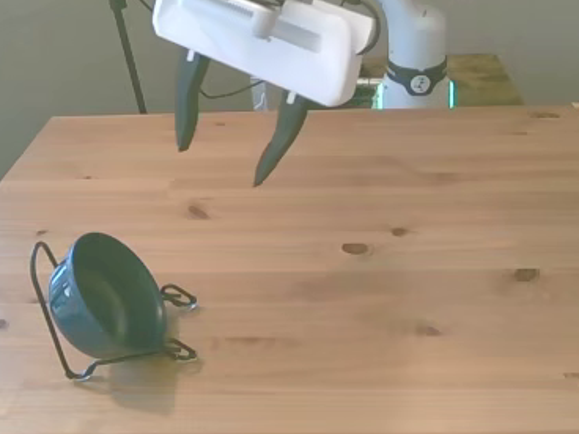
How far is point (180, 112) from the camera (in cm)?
57.5
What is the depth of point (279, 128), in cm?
53.5
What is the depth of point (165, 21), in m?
0.56
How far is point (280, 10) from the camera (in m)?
0.51
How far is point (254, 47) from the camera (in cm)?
52.4
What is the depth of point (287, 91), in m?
0.53
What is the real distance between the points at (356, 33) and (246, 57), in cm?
9.9
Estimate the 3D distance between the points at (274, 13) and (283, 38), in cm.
2.2
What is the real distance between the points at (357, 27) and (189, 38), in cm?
15.6
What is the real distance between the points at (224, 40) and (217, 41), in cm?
0.7
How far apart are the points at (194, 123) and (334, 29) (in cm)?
18.1
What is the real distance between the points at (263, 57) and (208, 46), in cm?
5.6
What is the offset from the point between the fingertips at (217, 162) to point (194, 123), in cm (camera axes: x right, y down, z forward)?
-2.5, -3.8, 1.2
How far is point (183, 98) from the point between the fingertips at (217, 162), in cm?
6.8
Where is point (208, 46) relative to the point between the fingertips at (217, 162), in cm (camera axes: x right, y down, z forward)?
-0.2, -10.3, -3.8
